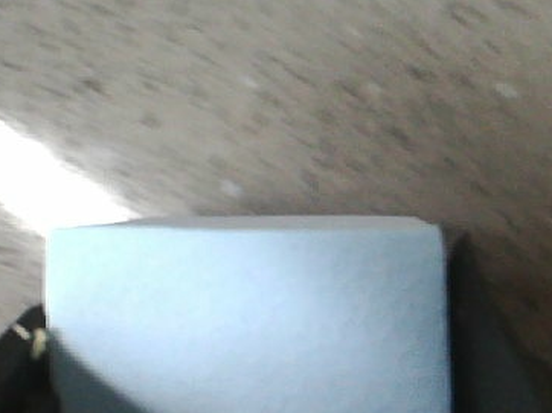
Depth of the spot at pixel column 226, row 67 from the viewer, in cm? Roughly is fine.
Maybe 19 cm.

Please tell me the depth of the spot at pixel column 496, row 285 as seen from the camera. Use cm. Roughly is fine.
It's about 19 cm away.

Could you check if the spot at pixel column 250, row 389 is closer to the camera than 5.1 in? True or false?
True

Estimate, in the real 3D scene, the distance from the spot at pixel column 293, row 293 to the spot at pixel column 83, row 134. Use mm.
roughly 115 mm

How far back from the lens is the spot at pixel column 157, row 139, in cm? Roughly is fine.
Close to 19 cm.

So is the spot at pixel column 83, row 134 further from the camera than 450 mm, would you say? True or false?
False

